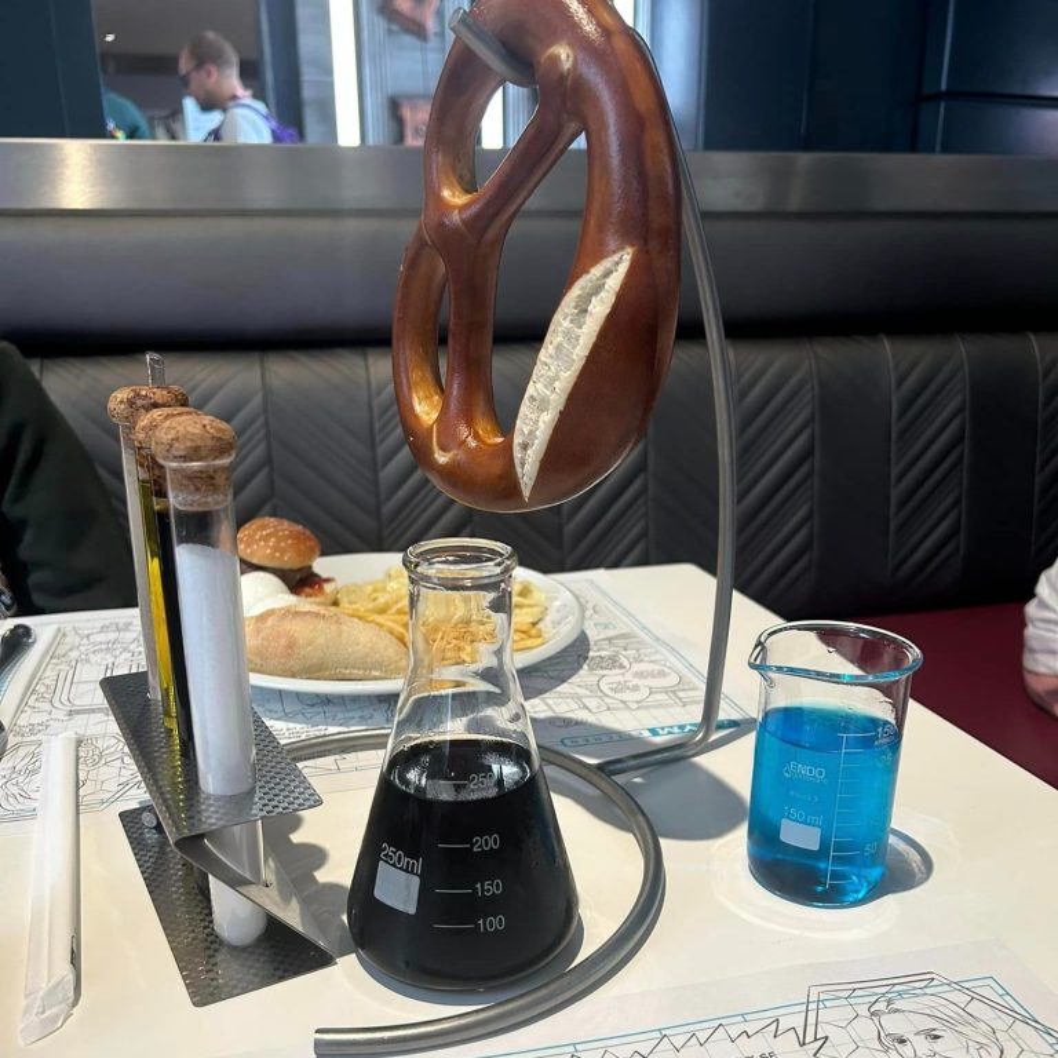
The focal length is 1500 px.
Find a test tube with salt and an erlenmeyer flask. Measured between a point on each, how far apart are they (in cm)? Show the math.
Test tube with salt: at (214, 644), depth ≈ 47.0 cm
Erlenmeyer flask: at (460, 795), depth ≈ 47.9 cm
Gap in the image plane ≈ 9.1 cm
Depth gap = 47.9 - 47.0 = 0.9 cm
Distance = sqrt(gap in the image plane^2 + depth gap^2) = sqrt(9.1^2 + 0.9^2) = 9.1 cm
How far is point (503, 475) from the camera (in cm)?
50.0
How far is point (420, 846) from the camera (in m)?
0.475
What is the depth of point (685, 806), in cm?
59.3
